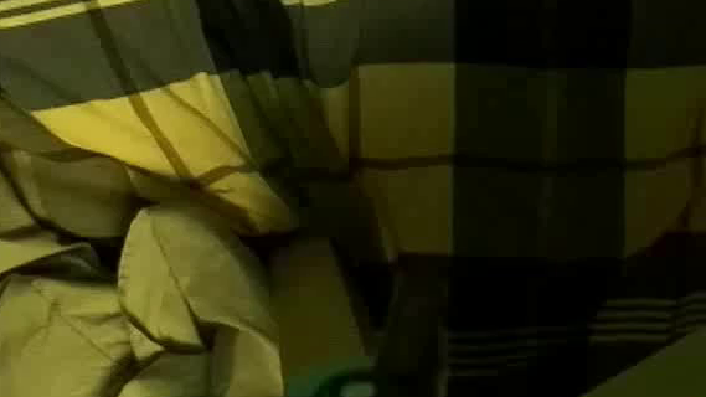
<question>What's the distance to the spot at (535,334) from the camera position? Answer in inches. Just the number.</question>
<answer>29.9</answer>
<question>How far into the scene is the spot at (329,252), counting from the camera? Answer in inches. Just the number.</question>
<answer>27.5</answer>
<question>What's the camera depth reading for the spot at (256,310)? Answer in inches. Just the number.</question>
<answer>25.7</answer>
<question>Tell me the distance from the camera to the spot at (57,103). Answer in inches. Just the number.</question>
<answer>26.1</answer>
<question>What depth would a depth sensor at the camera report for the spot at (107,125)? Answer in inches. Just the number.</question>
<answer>26.5</answer>
